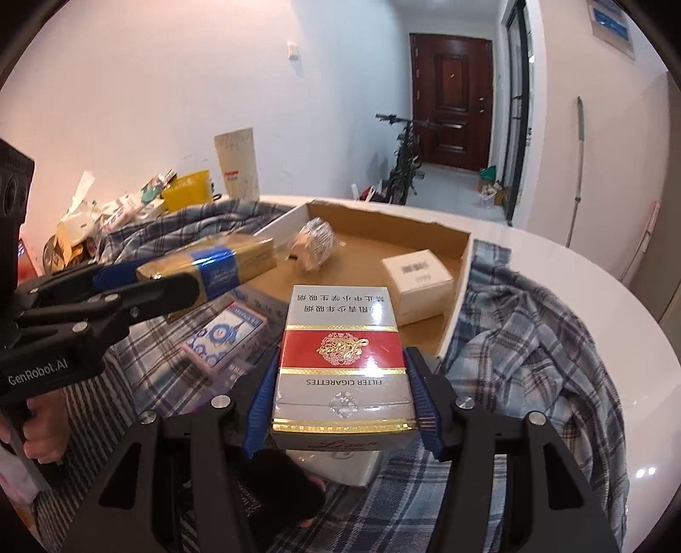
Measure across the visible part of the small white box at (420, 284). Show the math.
True span ~ 6.3 cm
Edges: (412, 252), (429, 317)
Span in the image = sqrt((429 - 412)**2 + (317 - 252)**2) = 67 px
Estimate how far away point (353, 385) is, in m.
0.10
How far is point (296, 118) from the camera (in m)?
1.16
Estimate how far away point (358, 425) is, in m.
0.09
